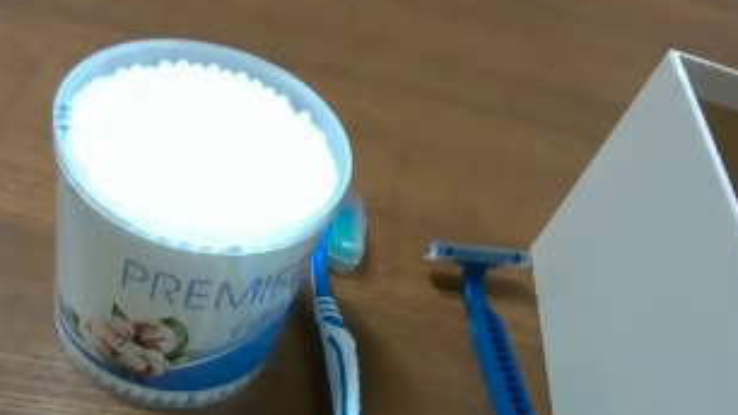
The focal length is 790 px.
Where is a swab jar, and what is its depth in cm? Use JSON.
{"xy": [198, 141], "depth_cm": 21.0}
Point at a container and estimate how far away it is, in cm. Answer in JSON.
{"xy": [172, 302], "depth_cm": 20.6}
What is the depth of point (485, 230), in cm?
35.0
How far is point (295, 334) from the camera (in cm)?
28.2
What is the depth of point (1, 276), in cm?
26.4
